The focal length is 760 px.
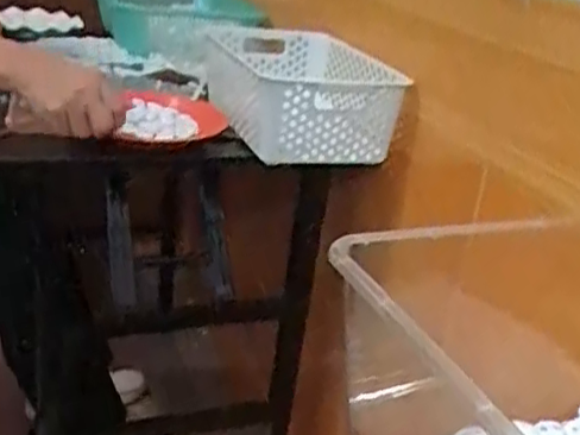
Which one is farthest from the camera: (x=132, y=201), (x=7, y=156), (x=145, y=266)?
(x=145, y=266)

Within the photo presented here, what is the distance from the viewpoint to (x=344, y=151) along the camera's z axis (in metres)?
0.985

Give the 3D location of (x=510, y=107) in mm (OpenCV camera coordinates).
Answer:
(235, -117, 804)

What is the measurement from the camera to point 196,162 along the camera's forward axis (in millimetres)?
1017

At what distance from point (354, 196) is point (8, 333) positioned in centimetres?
66.9

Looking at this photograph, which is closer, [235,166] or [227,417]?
[235,166]

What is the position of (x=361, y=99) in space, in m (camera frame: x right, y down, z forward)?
(0.090, -0.148, 0.951)

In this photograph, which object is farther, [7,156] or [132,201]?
[132,201]

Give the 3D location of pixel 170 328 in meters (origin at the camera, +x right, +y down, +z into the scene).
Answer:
(-0.211, 0.196, 1.342)

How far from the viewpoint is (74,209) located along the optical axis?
1.053 meters

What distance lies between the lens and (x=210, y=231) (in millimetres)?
1153

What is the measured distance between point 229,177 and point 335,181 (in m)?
0.149

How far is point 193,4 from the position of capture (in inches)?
68.95

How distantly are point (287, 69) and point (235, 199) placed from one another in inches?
11.32

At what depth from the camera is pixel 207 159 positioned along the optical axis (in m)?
1.023

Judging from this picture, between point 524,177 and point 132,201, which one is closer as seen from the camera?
point 524,177

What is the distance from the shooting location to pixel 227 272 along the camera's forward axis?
4.014 ft

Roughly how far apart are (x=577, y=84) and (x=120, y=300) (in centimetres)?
82.0

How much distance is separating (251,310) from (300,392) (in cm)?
16.0

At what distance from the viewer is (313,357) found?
119.2 centimetres

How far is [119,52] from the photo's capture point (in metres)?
1.543

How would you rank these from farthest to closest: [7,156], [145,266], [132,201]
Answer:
[145,266]
[132,201]
[7,156]

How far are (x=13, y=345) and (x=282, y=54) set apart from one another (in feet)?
2.297
